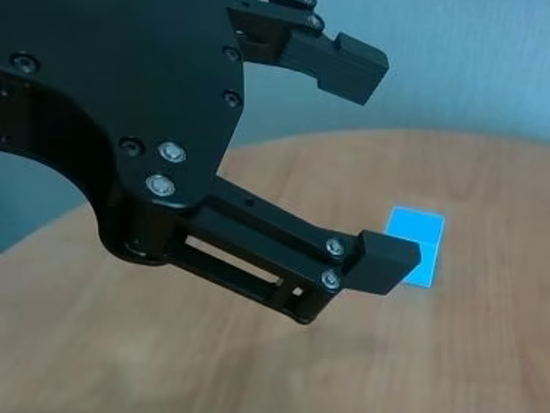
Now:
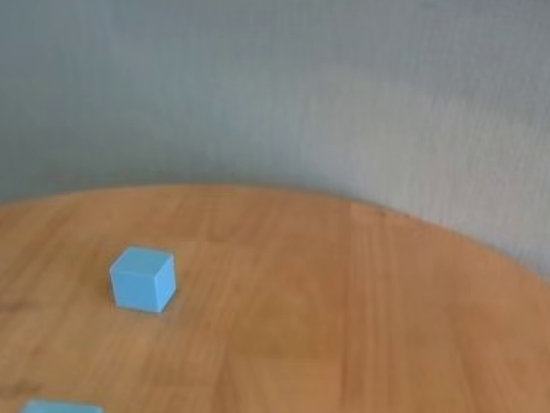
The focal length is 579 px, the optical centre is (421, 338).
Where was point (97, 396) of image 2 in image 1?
[395, 393]
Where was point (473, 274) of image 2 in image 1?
out of view
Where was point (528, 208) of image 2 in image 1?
out of view
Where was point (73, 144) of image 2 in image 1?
[246, 80]
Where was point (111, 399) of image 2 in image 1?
[412, 397]
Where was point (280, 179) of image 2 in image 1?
[491, 125]
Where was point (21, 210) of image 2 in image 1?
[242, 156]
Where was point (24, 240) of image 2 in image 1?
[256, 193]
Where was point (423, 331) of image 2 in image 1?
out of view
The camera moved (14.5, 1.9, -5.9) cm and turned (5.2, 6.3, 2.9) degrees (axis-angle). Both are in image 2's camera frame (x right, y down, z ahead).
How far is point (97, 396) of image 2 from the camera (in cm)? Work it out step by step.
Match in image 1: (395, 393)
Lens distortion: small
With the camera's turn undone = (395, 393) rotated by (-5.2, -6.3, -2.9) degrees = (334, 450)
Shift in x = 334 - 97 = 237 px
Pixels from centre = 334 - 421 = -87 px
Depth = (focal length · move right - pixels from centre · move ahead) / shift = (579 · 14.5 - (-87) · (-5.9)) / 237 = (8395.5 - 513.3) / 237 = 7882.2 / 237 = 33.3 cm
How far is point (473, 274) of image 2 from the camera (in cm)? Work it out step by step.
Match in image 1: out of view, so can't triangulate
Depth ≈ 50.0 cm
